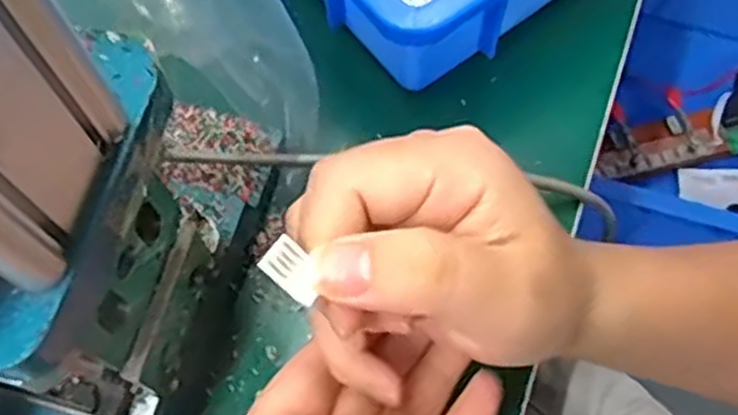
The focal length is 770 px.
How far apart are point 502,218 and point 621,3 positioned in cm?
24.4

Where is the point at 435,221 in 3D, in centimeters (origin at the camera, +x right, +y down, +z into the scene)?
(1.9, 0.4, 22.3)

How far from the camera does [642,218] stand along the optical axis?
2.291ft

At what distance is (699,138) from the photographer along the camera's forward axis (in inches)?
36.11

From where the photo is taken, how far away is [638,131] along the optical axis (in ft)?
3.013

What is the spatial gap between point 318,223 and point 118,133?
0.058m

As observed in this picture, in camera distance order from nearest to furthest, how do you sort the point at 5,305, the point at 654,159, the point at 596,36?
the point at 5,305, the point at 596,36, the point at 654,159

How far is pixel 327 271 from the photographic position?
0.681 ft

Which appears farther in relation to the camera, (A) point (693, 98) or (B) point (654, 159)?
(A) point (693, 98)

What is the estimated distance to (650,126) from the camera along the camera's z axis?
92.8 centimetres

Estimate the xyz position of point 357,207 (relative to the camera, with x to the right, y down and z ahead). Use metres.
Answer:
(-0.003, 0.000, 0.215)

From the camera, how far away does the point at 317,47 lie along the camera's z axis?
1.343ft

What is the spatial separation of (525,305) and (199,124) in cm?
21.1

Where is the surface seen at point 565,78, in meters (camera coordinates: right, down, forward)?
(0.103, -0.067, 0.403)

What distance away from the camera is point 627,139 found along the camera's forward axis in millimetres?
912

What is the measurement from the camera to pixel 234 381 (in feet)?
1.131

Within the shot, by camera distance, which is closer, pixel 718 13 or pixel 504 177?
pixel 504 177

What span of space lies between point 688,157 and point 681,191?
0.041m

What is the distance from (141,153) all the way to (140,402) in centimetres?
13.2

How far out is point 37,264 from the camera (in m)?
0.173

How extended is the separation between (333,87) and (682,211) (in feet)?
1.328

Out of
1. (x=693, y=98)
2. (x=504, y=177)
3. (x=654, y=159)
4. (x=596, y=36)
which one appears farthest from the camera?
(x=693, y=98)

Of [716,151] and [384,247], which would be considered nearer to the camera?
[384,247]
